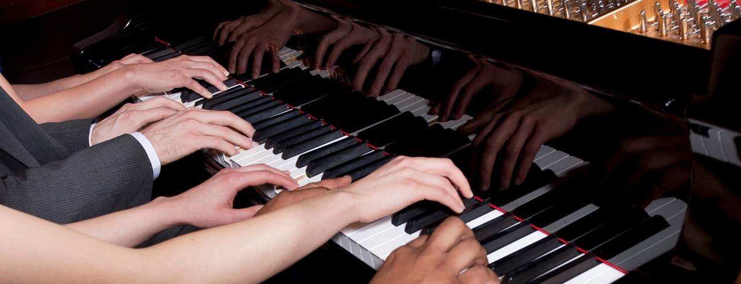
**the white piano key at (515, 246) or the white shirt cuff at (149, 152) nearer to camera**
The white piano key

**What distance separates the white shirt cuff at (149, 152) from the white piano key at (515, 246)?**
About 56.7 cm

